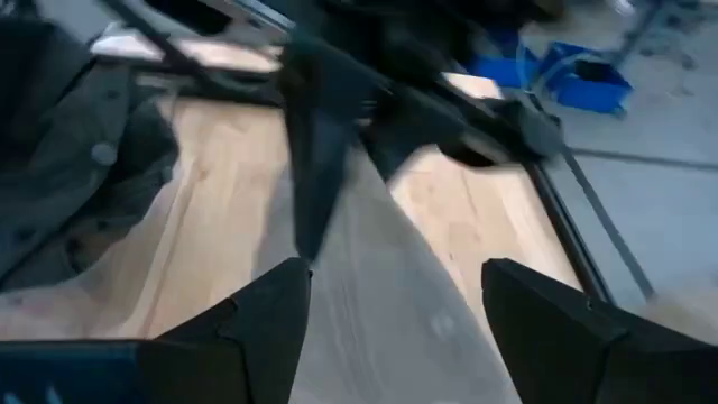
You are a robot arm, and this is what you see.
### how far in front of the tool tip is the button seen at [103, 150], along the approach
0.176 meters

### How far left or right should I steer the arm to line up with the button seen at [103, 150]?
left by 0.208 meters

